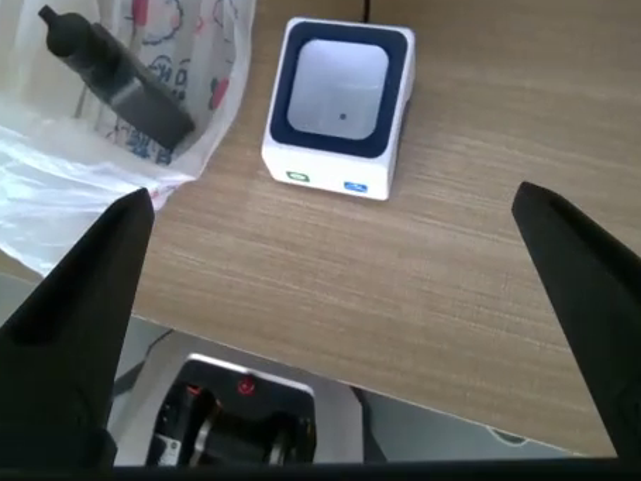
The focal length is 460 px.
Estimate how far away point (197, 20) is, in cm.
42.6
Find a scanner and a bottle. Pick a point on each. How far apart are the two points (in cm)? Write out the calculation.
Scanner: pixel (335, 93), depth: about 32.5 cm
Bottle: pixel (119, 76), depth: about 31.4 cm
Difference across the image: about 15.0 cm
Depth difference = 32.5 - 31.4 = 1.1 cm
Distance = sqrt(difference across the image^2 + depth difference^2) = sqrt(15.0^2 + 1.1^2) = 15.0 cm
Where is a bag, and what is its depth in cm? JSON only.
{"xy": [28, 185], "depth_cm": 32.4}
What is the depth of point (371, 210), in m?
0.367
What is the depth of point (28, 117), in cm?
34.5
